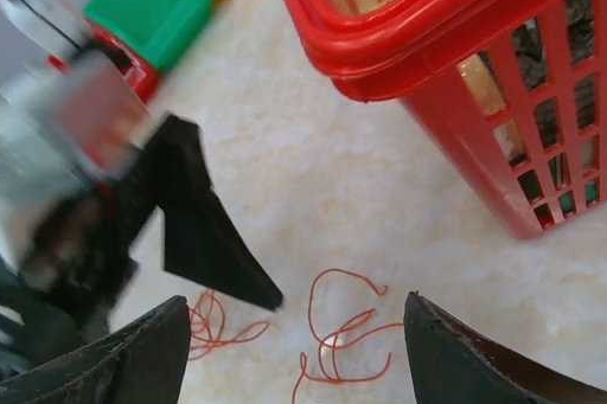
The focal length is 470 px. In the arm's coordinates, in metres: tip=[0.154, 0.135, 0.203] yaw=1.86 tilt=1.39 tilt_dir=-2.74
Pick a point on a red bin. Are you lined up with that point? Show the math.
Red bin: pixel (595, 116)
Going straight down, the gripper lands at: (457, 395)
Error right in the picture ≈ 0.105 m
Error up in the picture ≈ 0.086 m
Picture right, in the arm's axes = (cos(yaw), sin(yaw)) = (cos(1.86), sin(1.86)) = (-0.285, 0.958)
Picture up, in the arm's axes = (-sin(yaw), cos(yaw)) = (-0.958, -0.285)
Move = error right × picture right + error up × picture up = 0.105 × (-0.285, 0.958) + 0.086 × (-0.958, -0.285) = (-0.112, 0.076) m
New position = tip + move = (0.154, 0.135) + (-0.112, 0.076) = (0.042, 0.211) m
Distance to move = √((-0.112)² + 0.076²) = 0.135 m
Lined up (within 0.02 m)? 0.135 ≥ 0.02, so no
